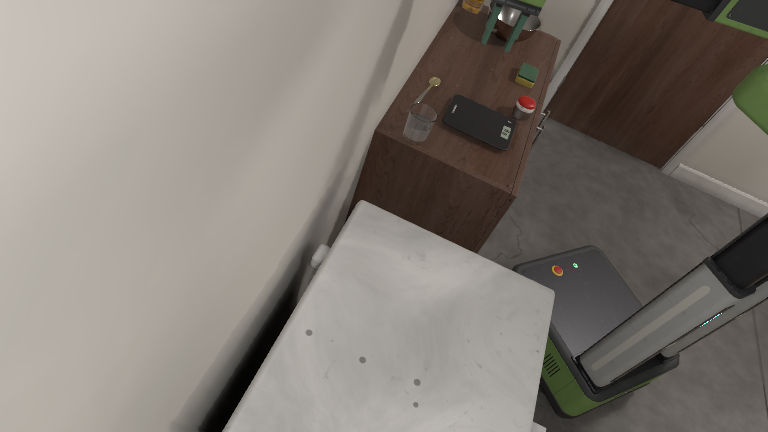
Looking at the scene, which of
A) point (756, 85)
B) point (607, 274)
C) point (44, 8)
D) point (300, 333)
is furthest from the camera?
point (607, 274)

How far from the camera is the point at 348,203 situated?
1.714 meters

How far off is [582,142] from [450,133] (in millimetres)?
1846

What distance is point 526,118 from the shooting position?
67.19 inches

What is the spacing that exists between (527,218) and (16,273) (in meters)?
2.468

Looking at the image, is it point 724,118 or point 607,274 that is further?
point 724,118

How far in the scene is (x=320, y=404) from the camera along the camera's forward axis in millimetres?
932

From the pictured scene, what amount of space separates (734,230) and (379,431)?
2.880 meters

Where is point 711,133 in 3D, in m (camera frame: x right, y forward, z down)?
(1.818, 2.889, -0.458)

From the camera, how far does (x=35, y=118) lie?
0.909 feet

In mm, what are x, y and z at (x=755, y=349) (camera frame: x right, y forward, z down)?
(1746, 2445, 627)

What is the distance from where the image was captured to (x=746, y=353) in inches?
95.10

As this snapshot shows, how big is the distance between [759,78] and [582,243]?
59.08 inches

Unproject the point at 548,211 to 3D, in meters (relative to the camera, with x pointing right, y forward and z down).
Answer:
(0.844, 2.671, -0.023)

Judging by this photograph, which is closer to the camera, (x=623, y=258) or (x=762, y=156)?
(x=623, y=258)

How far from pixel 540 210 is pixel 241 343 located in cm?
194.7

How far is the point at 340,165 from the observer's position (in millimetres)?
1240

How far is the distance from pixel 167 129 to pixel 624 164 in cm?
313.4

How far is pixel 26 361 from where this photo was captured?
37.1cm

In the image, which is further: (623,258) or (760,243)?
(623,258)

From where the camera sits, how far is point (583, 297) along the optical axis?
6.607 feet

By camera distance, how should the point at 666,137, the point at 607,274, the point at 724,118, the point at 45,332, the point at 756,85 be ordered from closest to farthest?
1. the point at 45,332
2. the point at 756,85
3. the point at 607,274
4. the point at 724,118
5. the point at 666,137

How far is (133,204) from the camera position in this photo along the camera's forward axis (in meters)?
0.413
